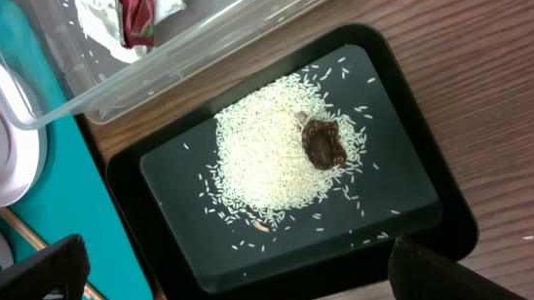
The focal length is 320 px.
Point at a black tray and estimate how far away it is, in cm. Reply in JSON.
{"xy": [216, 279], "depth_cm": 33.2}
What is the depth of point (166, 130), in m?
0.312
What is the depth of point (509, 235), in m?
0.242
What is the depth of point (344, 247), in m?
0.285
